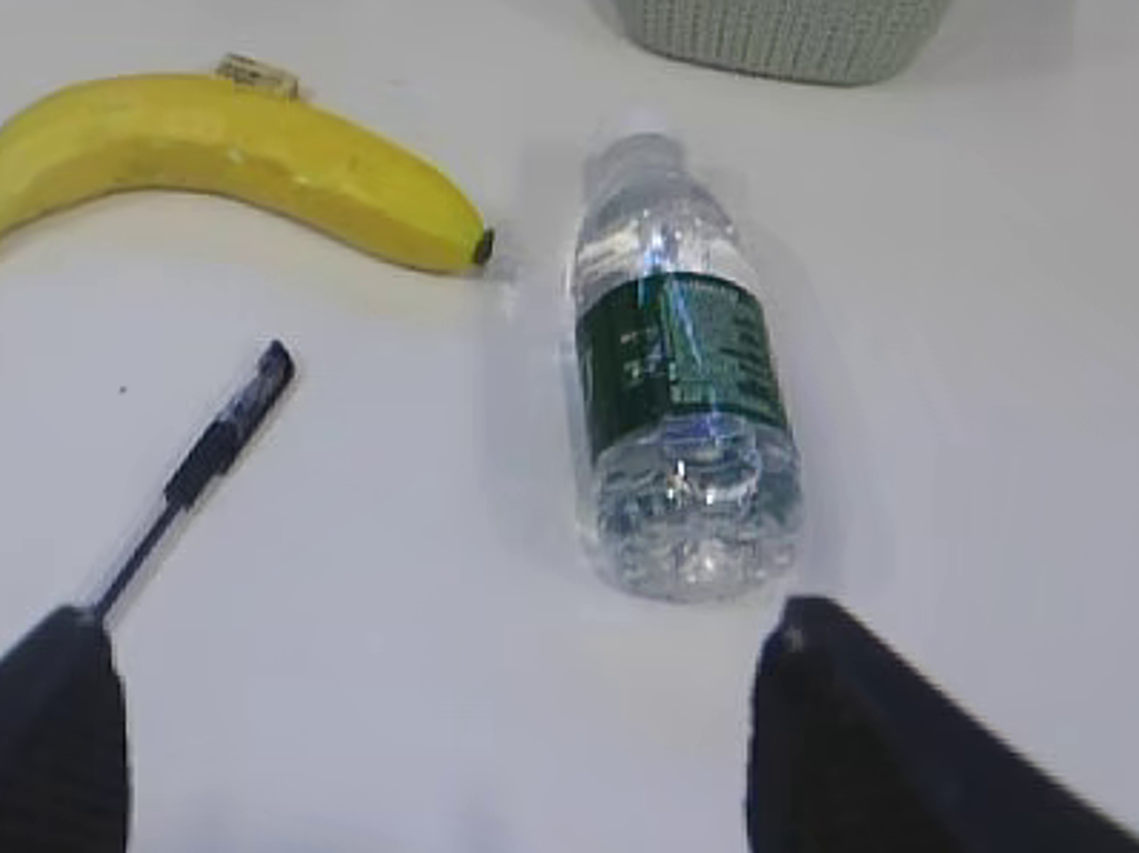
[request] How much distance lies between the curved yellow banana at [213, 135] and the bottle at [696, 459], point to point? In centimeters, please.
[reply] around 21.8 cm
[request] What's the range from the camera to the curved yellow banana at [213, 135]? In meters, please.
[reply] around 0.503 m
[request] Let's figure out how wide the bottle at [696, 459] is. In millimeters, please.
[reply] around 58 mm
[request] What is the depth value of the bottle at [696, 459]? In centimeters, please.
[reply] around 39.0 cm
